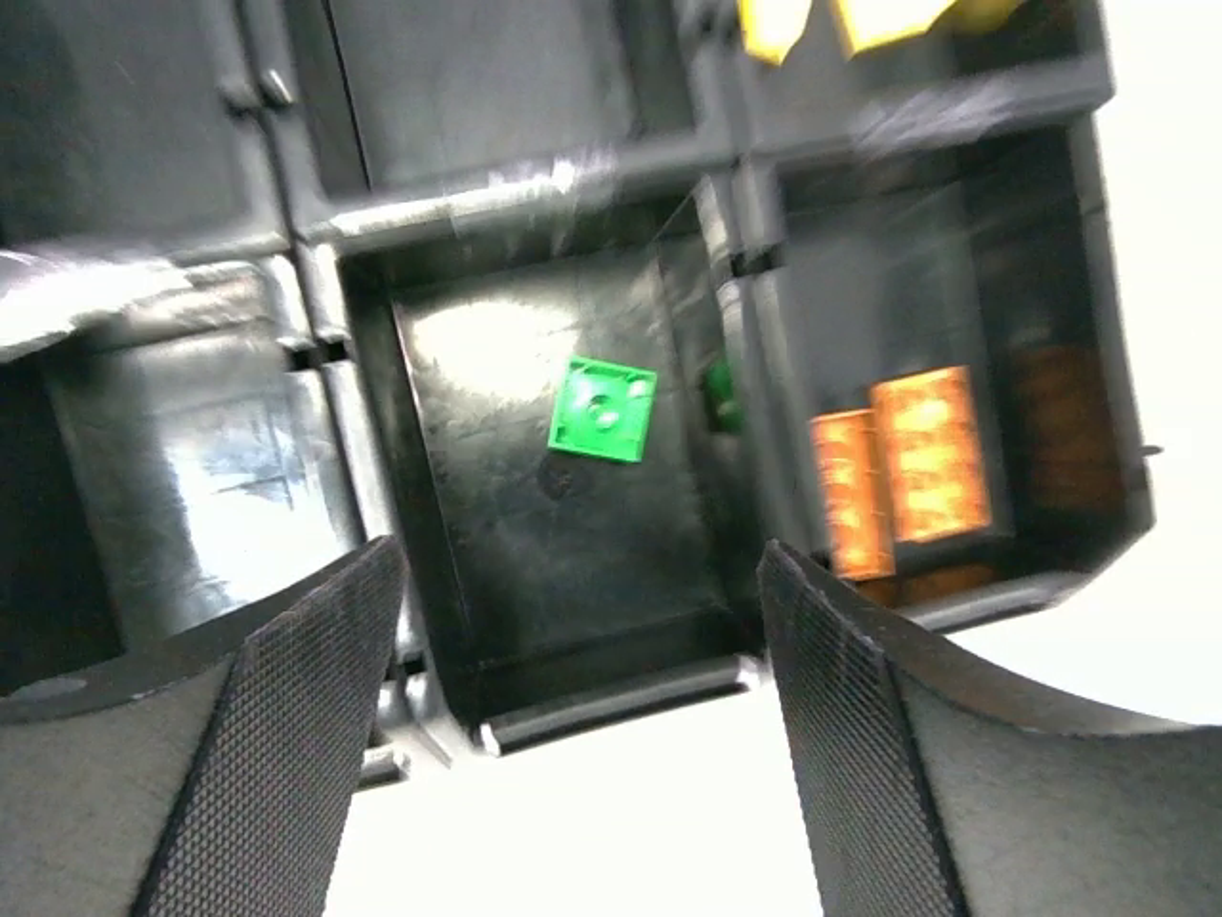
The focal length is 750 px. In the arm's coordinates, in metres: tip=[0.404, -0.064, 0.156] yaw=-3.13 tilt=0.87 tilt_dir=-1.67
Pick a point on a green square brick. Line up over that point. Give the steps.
Green square brick: pixel (604, 405)
Spot straight below the gripper: (545, 501)
Offset right in the image ≈ 0.019 m
Offset up in the image ≈ 0.037 m
Image right, in the arm's axes = (cos(yaw), sin(yaw)) = (cos(-3.13), sin(-3.13)) = (-1.000, -0.012)
Image up, in the arm's axes = (-sin(yaw), cos(yaw)) = (0.012, -1.000)
Move = offset right × image right + offset up × image up = 0.019 × (-1.000, -0.012) + 0.037 × (0.012, -1.000) = (-0.019, -0.037) m
Target = tip + move = (0.404, -0.064) + (-0.019, -0.037) = (0.385, -0.101) m
Distance to move = √((-0.019)² + (-0.037)²) = 0.042 m
Lined up already (within 0.02 m)? 0.042 ≥ 0.02, so no
